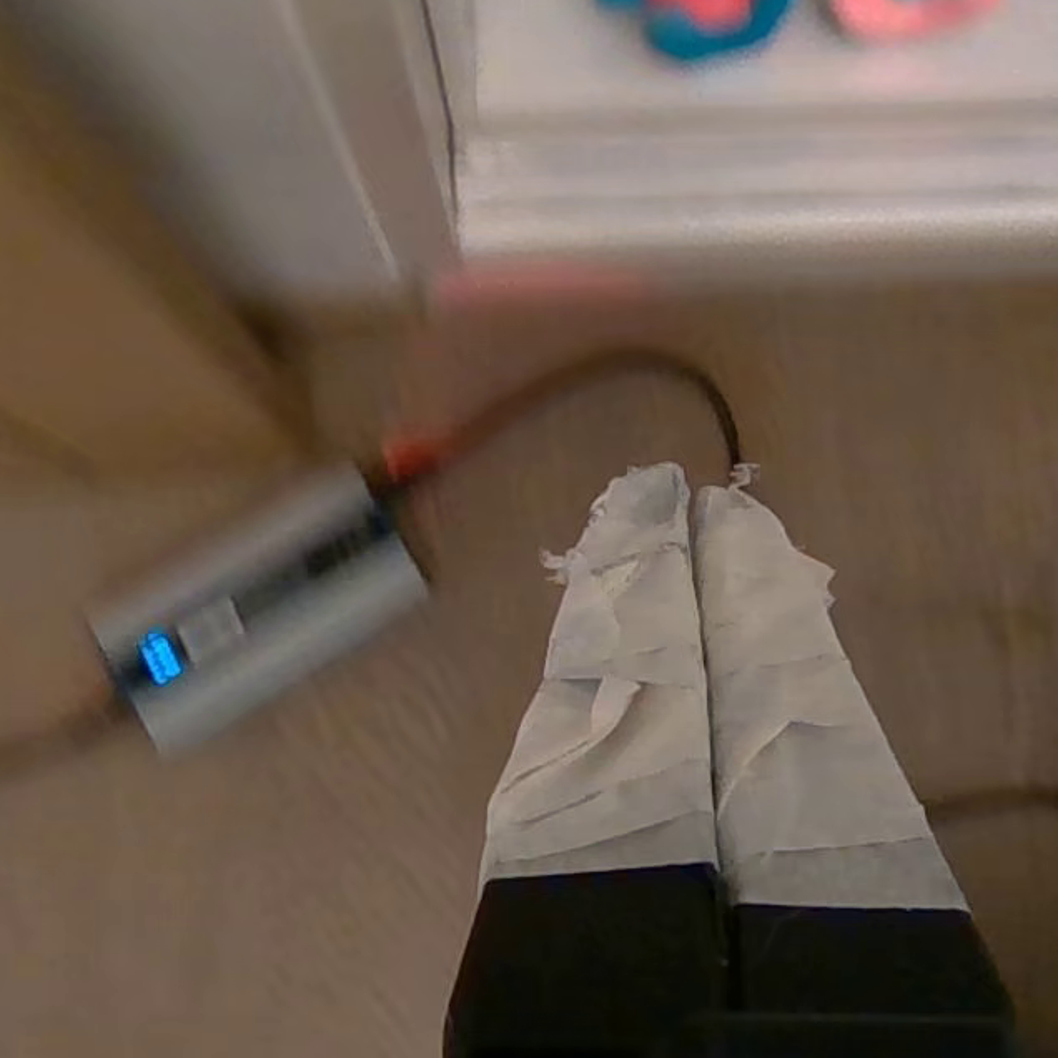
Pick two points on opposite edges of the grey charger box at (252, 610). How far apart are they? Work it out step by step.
True size ≈ 22.5 cm
Opposite edges: (120, 692), (393, 525)
Size in the image = √((393 − 120)² + (692 − 525)²) = 320 px
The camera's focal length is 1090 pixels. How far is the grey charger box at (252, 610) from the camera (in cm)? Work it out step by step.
Depth = focal length × true size ÷ size in the image = 1090 × 22.5 ÷ 320 = 76.6 cm
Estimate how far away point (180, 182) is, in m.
0.65
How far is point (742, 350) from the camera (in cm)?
86.1
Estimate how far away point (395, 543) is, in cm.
78.3
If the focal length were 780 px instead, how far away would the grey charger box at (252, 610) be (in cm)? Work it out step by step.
Depth = focal length × true size ÷ size in the image = 780 × 22.5 ÷ 320 = 54.8 cm
